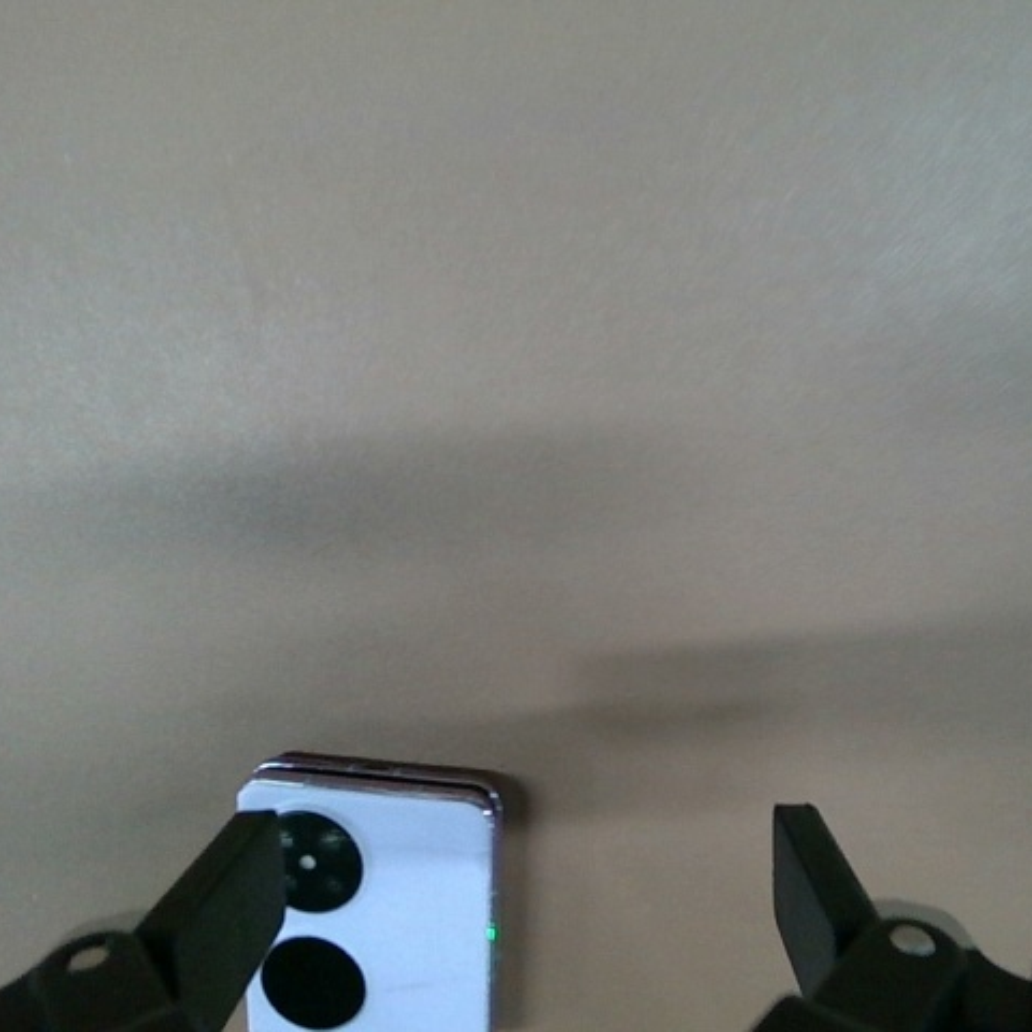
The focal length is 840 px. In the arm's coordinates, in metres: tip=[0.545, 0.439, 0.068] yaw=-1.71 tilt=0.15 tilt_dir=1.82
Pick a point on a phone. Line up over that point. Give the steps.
Phone: at (385, 947)
Where the gripper would land: (577, 689)
Gap right in the picture ≈ -0.054 m
Gap up in the picture ≈ -0.074 m
Picture right, in the arm's axes = (cos(yaw), sin(yaw)) = (cos(-1.71), sin(-1.71)) = (-0.139, -0.990)
Picture up, in the arm's axes = (-sin(yaw), cos(yaw)) = (0.990, -0.139)
Move = gap right × picture right + gap up × picture up = -0.054 × (-0.139, -0.990) + (-0.074) × (0.990, -0.139) = (-0.066, 0.064) m
New position = tip + move = (0.545, 0.439) + (-0.066, 0.064) = (0.479, 0.503) m
Distance to move = √((-0.066)² + 0.064²) = 0.092 m
Lined up already (within 0.02 m)? 0.092 ≥ 0.02, so no
